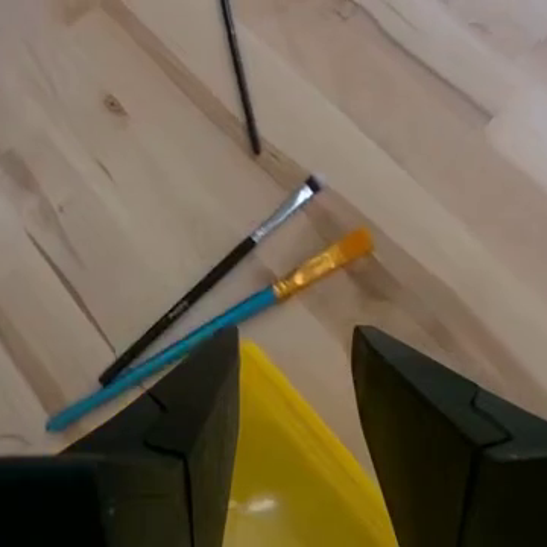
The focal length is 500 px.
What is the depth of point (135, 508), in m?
0.043
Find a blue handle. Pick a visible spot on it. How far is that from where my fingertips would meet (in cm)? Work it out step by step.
Where the fingertips would meet: at (308, 358), depth ~ 10.9 cm
Blue handle: at (263, 298), depth ~ 24.6 cm
Forward = object depth - fingertip depth = 24.6 - 10.9 = 13.7 cm
Right of the fingertips ~ -0.9 cm
Down from the fingertips ~ -0.6 cm
Distance = sqrt(forward**2 + right**2 + down**2) = sqrt(13.7**2 + (-0.9)**2 + (-0.6)**2) = 13.7 cm
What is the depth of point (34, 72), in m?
0.306
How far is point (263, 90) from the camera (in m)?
0.284
